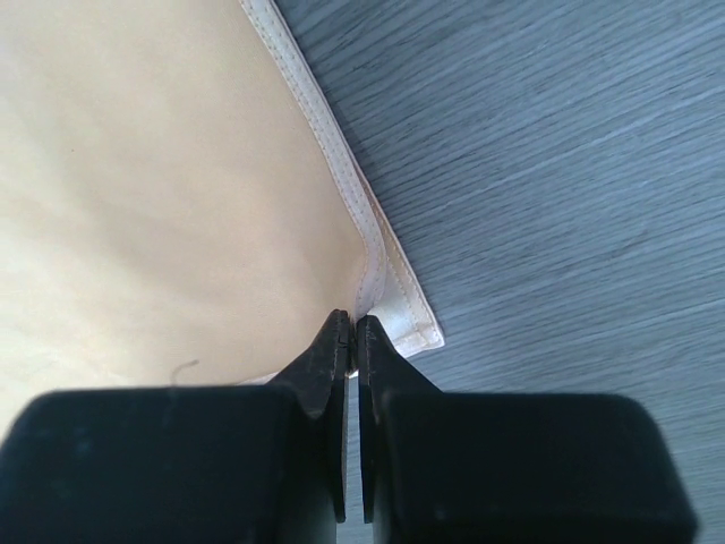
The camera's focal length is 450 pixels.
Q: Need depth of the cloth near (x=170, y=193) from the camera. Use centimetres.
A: approximately 16 cm
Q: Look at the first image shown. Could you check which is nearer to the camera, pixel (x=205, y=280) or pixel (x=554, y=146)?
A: pixel (x=554, y=146)
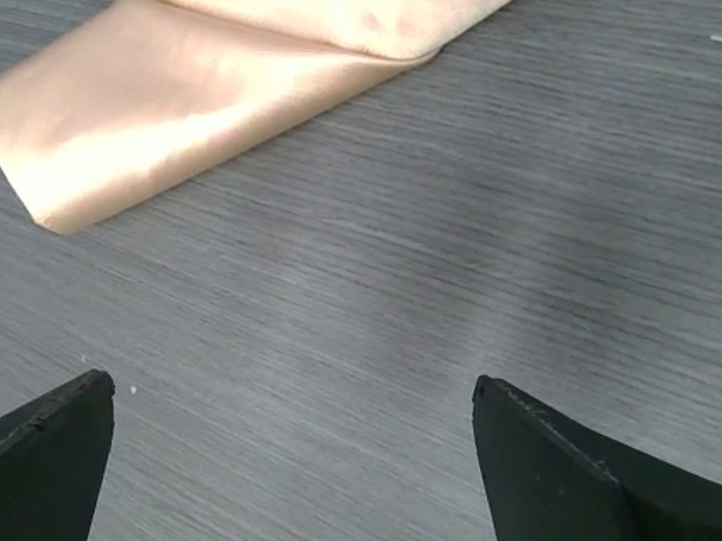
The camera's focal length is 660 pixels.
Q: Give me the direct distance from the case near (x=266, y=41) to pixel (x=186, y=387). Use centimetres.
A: approximately 15 cm
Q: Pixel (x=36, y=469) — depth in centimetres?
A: approximately 10 cm
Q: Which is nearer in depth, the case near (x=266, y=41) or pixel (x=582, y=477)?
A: pixel (x=582, y=477)
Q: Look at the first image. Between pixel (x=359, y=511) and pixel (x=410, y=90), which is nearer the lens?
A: pixel (x=410, y=90)
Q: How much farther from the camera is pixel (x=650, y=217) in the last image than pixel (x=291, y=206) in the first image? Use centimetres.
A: 6 cm
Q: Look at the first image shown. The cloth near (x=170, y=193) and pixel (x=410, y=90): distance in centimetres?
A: approximately 10 cm
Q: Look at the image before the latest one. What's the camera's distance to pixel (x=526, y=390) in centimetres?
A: approximately 18 cm
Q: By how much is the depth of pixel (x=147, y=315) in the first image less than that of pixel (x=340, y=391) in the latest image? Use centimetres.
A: 7 cm
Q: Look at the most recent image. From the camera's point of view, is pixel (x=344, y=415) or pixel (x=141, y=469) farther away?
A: pixel (x=141, y=469)
